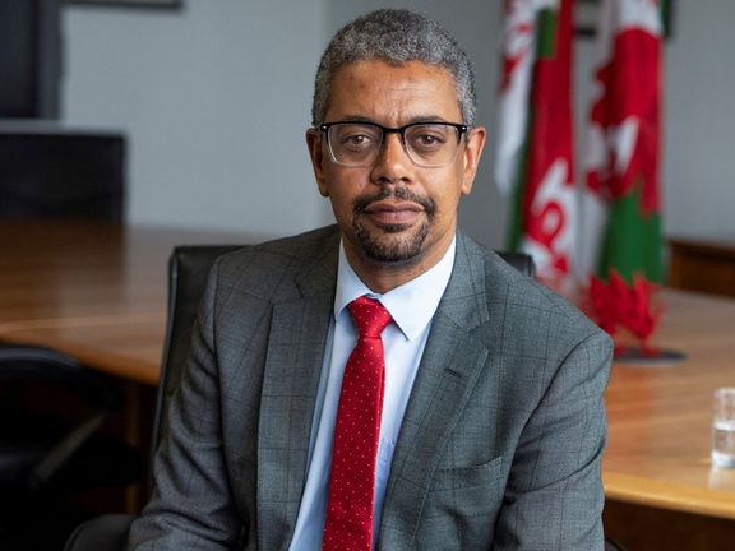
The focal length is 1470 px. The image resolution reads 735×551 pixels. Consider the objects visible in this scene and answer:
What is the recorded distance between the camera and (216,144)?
8242mm

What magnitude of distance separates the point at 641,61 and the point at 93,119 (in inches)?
132

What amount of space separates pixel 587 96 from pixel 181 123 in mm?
2341

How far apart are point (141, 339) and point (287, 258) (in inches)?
41.9

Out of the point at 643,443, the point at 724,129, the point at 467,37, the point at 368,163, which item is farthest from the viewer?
the point at 467,37

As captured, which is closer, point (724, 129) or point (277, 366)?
point (277, 366)

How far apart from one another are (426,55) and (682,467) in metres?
0.72

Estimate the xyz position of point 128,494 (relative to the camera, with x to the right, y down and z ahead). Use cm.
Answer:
(-56, 52, 349)

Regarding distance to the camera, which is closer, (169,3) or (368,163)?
(368,163)

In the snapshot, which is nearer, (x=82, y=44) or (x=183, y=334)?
(x=183, y=334)

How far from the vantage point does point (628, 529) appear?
8.78 feet

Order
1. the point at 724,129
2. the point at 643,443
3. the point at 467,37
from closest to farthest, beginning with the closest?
the point at 643,443, the point at 724,129, the point at 467,37

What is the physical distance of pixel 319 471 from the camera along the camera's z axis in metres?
1.88

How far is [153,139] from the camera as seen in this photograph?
7967 millimetres

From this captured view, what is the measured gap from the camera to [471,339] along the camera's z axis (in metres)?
1.83

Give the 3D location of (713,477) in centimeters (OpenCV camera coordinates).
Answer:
(48, 28, 201)

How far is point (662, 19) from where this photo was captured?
6578mm

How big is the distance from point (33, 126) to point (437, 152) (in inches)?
241

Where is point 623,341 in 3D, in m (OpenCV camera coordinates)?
(0.54, 0.14, 3.07)

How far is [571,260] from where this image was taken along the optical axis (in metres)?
5.54

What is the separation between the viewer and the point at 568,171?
5545 mm

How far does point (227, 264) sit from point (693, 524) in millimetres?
1071

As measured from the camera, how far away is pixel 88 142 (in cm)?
577
